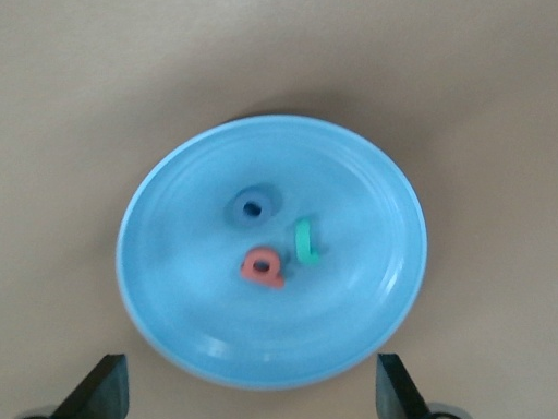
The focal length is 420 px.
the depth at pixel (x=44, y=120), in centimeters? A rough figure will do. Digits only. 24
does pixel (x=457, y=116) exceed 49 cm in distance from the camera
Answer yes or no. No.
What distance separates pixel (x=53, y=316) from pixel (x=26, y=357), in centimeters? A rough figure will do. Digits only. 4
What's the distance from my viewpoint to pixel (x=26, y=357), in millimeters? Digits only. 304
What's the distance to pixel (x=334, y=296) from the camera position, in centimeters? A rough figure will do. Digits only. 30
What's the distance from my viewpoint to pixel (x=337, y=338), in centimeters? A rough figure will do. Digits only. 31
